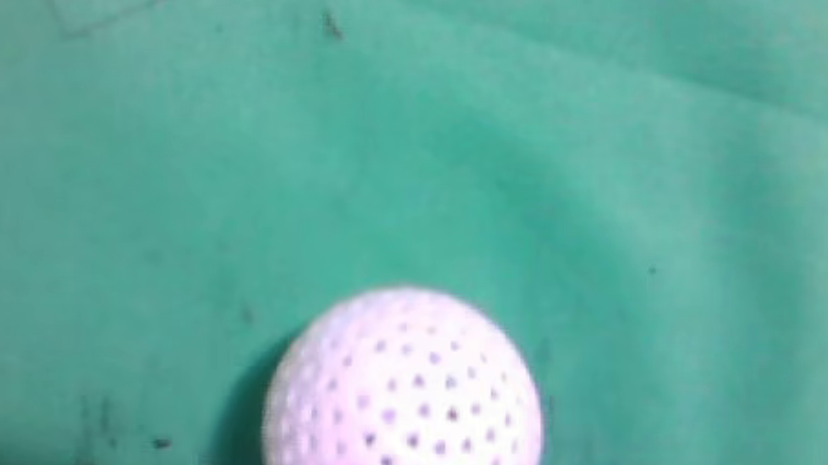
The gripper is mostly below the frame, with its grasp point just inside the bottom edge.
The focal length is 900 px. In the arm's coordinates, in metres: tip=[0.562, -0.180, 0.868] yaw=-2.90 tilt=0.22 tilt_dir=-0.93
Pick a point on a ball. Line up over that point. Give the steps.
Ball: at (402, 431)
Spot straight below the gripper: (402, 463)
Gap right in the picture ≈ 0.000 m
Gap up in the picture ≈ 0.006 m
Picture right, in the arm's axes = (cos(yaw), sin(yaw)) = (cos(-2.90), sin(-2.90)) = (-0.971, -0.239)
Picture up, in the arm's axes = (-sin(yaw), cos(yaw)) = (0.239, -0.971)
Move = gap right · picture right + gap up · picture up = 0.000 · (-0.971, -0.239) + 0.006 · (0.239, -0.971) = (0.001, -0.006) m
Goal = tip + move = (0.562, -0.180) + (0.001, -0.006) = (0.563, -0.186) m
Length of the move = √(0.001² + (-0.006)²) = 0.006 m
Lined up to begin with (within 0.02 m)? 0.006 < 0.02, so yes
